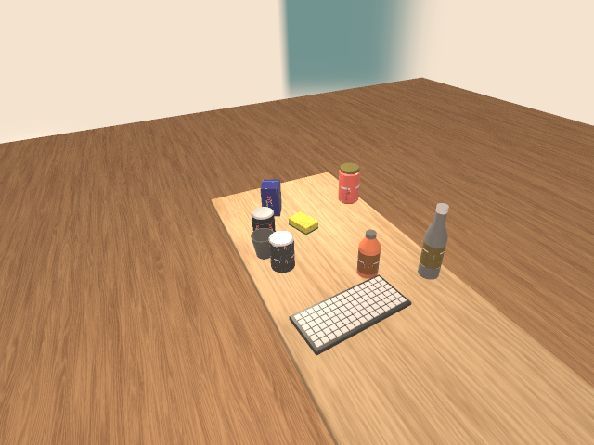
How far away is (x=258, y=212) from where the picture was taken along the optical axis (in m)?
1.185

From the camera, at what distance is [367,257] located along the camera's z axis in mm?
1027

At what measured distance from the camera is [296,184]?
1.578 m

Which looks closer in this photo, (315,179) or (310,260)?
(310,260)

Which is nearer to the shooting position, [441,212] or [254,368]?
[441,212]

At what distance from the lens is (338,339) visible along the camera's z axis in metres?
0.876

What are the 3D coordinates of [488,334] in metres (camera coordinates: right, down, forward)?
(0.467, 0.272, 0.892)

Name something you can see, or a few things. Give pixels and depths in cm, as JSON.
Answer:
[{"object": "sponge", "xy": [303, 222], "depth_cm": 127.0}, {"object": "cup", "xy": [262, 247], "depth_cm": 112.2}, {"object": "box", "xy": [271, 195], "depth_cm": 131.5}, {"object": "bottle", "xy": [434, 245], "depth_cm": 99.1}]

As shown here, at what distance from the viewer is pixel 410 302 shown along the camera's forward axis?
0.970 m

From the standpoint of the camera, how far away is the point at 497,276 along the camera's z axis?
2.264 meters

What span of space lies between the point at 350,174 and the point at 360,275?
1.417 ft

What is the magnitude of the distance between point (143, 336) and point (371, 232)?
152.2 cm

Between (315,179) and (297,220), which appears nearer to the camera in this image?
(297,220)

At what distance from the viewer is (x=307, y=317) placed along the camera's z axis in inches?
36.74

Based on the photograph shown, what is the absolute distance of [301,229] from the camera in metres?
1.269

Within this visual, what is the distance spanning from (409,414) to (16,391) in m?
1.883

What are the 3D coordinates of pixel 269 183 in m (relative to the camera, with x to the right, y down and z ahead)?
(-0.100, -0.144, 1.338)

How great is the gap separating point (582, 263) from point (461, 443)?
2242 millimetres
